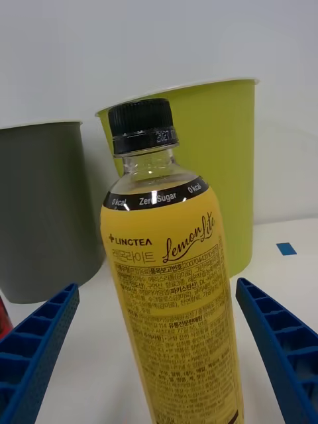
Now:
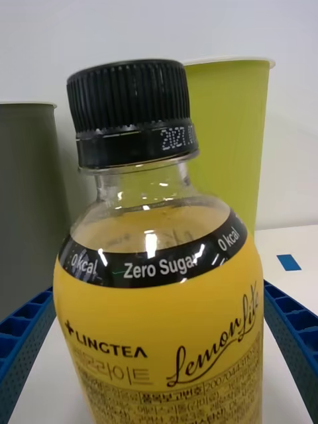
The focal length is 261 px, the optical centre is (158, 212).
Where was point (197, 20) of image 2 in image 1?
[197, 45]
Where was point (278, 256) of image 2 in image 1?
[277, 244]
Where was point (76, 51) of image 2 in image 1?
[96, 75]
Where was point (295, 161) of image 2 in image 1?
[290, 161]
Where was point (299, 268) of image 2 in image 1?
[295, 253]
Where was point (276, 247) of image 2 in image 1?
[276, 237]
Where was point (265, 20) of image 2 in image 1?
[256, 42]
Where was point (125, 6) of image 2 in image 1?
[136, 37]
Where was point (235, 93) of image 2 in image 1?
[226, 106]
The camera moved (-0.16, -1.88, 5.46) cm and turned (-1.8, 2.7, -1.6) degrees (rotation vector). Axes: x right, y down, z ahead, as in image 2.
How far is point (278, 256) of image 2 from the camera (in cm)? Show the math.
Same point in image 1: (277, 244)
Lens distortion: small
With the camera's turn undone = (277, 244) rotated by (1.8, -2.7, 1.6) degrees = (261, 238)
Disparity in y = 238 − 256 = -18 px
Pixels from centre = 238 − 212 = 26 px
Depth = (focal length × move down − pixels from centre × move ahead) / disparity = (261 × (-1.88) − 26 × 5.46) / (-18) = (-490.68 − 141.96) / (-18) = -632.64 / (-18) = 35.1 cm
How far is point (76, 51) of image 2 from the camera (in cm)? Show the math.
Same point in image 1: (96, 75)
Lens distortion: small
With the camera's turn undone = (96, 75) rotated by (1.8, -2.7, 1.6) degrees = (86, 61)
Disparity in x = 86 − 76 = 10 px
Pixels from centre = 86 − 158 = -72 px
Depth = (focal length × move right − pixels from centre × move ahead) / disparity = (261 × (-0.16) − (-72) × 5.46) / 10 = (-41.76 − (-393.12)) / 10 = 351.36 / 10 = 35.1 cm
